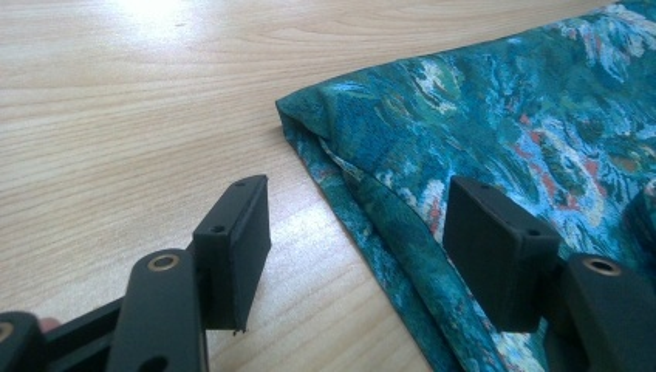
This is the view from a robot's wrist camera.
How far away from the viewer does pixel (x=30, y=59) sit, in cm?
14.3 cm
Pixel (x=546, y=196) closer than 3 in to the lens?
No
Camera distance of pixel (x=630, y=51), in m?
0.243 m
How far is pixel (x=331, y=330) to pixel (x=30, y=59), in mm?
168 mm
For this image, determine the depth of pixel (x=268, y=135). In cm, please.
15.2 cm
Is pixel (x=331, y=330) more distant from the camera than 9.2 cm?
Yes
